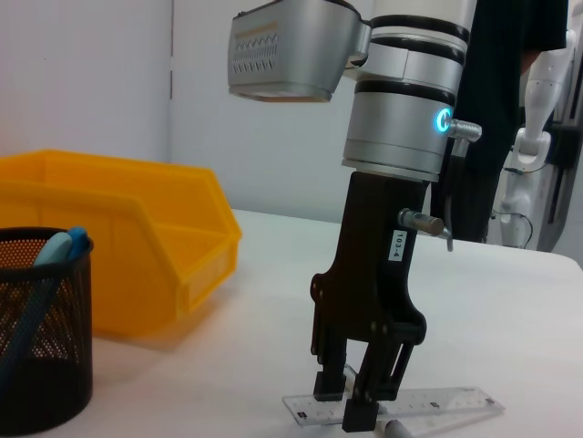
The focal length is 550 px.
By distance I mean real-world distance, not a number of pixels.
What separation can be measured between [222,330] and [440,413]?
0.19 meters

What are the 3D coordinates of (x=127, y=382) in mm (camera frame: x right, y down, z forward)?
(-110, 113, 391)

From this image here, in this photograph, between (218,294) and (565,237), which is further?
(565,237)

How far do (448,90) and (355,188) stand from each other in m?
0.07

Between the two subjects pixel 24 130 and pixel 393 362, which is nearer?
pixel 393 362

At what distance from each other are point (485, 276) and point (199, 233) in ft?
1.13

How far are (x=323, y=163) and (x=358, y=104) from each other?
0.58 metres

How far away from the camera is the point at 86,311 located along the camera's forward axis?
34.8cm

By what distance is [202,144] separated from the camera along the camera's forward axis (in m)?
0.91

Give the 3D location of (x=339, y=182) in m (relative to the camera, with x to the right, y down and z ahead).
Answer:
(0.085, -0.061, 0.866)

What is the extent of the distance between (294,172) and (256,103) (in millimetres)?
122

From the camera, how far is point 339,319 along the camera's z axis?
31.0cm

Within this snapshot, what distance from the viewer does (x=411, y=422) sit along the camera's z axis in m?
0.37

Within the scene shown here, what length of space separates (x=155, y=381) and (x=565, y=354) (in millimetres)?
342

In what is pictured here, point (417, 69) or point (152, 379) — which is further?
point (152, 379)

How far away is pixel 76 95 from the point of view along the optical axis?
652 millimetres

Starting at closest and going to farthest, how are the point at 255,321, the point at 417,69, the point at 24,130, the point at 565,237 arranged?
the point at 417,69
the point at 255,321
the point at 24,130
the point at 565,237

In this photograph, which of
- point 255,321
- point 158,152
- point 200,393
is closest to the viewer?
point 200,393

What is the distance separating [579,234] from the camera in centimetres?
192.1

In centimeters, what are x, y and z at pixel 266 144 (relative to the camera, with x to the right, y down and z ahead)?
(-2.9, -12.2, 88.3)

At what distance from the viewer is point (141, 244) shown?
415mm

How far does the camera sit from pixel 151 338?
1.487 feet

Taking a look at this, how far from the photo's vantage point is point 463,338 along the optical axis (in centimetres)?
49.3
